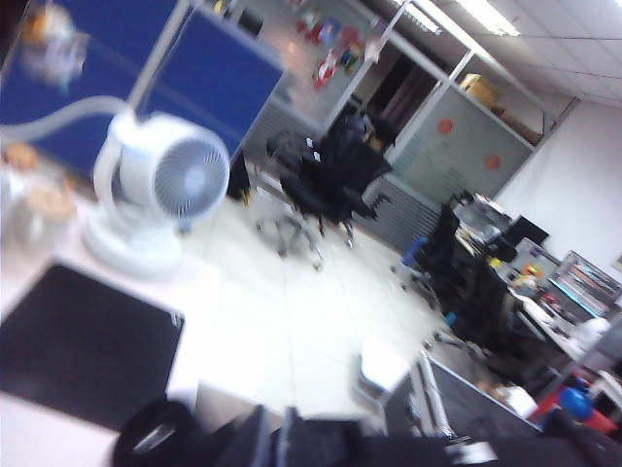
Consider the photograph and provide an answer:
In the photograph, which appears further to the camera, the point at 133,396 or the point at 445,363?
the point at 445,363

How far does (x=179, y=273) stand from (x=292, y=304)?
1891 mm

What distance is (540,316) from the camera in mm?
3467

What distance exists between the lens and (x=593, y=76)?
4085 millimetres

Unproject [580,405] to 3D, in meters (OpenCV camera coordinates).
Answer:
(1.587, 1.035, 2.689)

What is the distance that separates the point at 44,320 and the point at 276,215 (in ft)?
10.87

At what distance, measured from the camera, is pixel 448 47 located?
15.786 ft

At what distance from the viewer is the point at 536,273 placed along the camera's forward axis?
387.4 centimetres

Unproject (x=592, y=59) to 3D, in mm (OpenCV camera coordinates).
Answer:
(2363, -1514, 3827)

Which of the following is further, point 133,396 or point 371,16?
point 371,16

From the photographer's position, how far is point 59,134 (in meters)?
2.41

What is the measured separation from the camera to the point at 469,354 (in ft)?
12.38

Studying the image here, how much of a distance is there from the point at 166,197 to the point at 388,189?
4324 millimetres

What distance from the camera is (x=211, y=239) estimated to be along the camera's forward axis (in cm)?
296.6

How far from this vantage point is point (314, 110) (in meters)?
4.70

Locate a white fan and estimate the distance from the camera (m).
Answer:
[160,199], 0.868 m

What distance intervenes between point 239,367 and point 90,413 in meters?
1.52

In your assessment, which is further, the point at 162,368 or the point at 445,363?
the point at 445,363
